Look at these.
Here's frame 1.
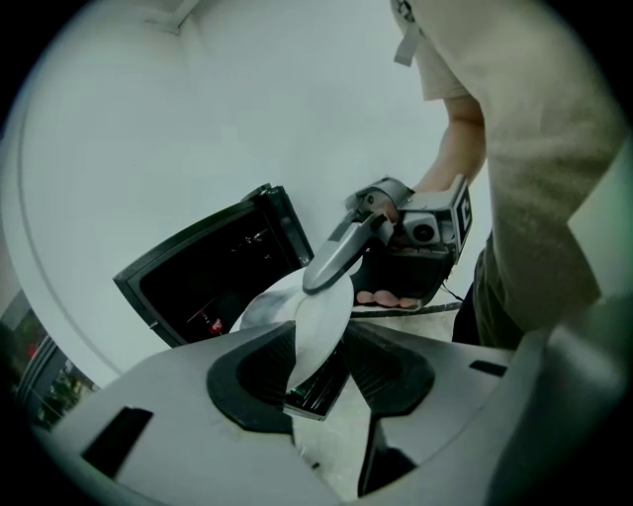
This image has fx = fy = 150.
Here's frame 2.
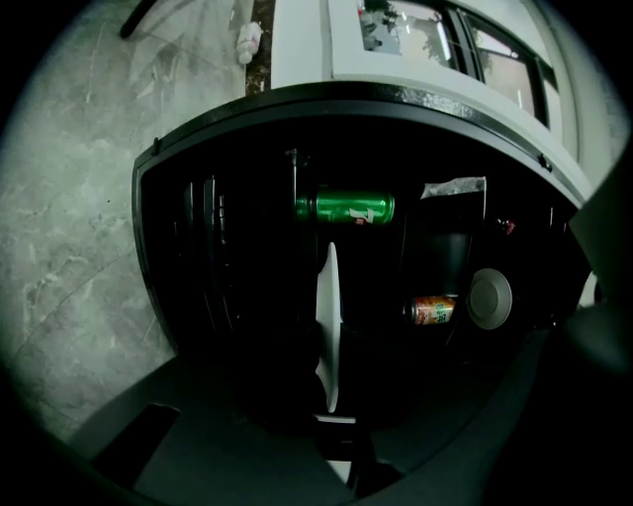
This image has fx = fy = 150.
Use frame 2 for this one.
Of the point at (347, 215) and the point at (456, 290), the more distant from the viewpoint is the point at (456, 290).
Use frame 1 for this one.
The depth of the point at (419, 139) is 45.3 cm.
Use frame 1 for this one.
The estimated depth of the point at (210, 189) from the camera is 61.1 cm.
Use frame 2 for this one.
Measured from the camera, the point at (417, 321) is 24.9 cm away.
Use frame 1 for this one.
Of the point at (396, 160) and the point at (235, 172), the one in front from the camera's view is the point at (396, 160).
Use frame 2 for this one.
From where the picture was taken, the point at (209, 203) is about 15.3 cm away.
